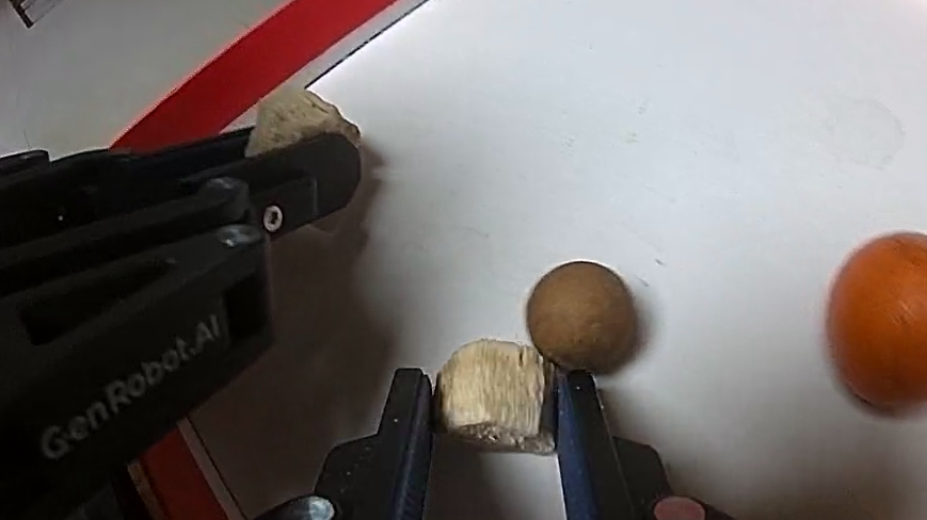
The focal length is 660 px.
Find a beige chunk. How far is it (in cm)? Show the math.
Position in the image: (491, 390)
Edges: (496, 340), (496, 449)
Size in the image = 449 - 340 = 109 px
True size ≈ 2.0 cm
Depth = focal length * true size / size in the image = 660 * 2.0 / 109 = 12.1 cm
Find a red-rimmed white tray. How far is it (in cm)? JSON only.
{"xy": [681, 53], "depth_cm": 17.1}
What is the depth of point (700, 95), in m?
0.162
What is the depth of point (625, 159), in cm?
15.5
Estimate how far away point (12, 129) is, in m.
1.794
